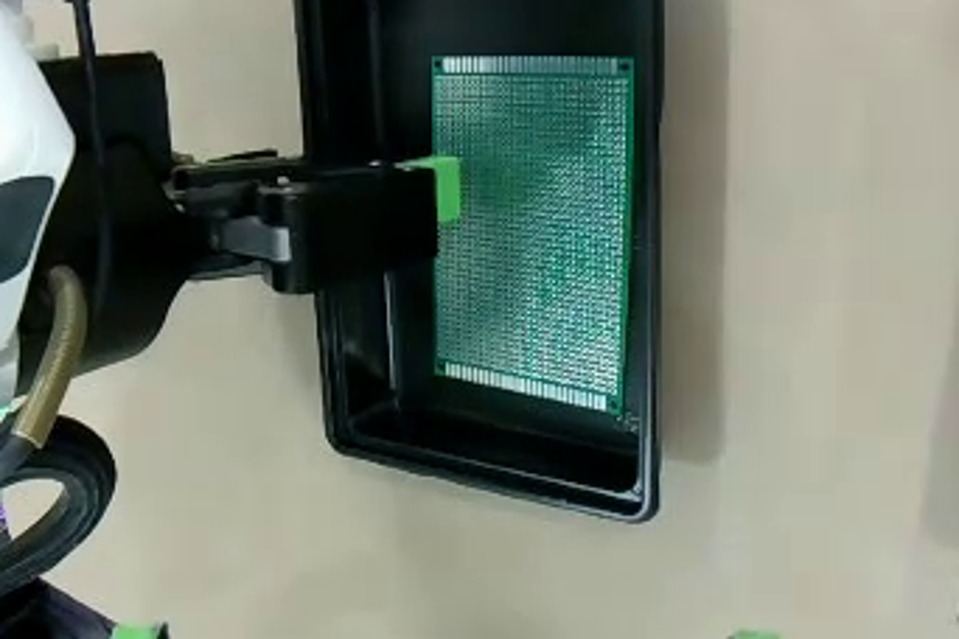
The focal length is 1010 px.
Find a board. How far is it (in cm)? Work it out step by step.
Position in the image: (534, 231)
Edge pixels: (528, 57), (528, 396)
Span in pixels = 396 - 57 = 339 px
True span ≈ 12.0 cm
Depth = focal length * true span / span in pixels = 1010 * 12.0 / 339 = 35.8 cm
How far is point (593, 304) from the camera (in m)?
0.336
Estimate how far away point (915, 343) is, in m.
0.273
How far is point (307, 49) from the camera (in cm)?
34.5
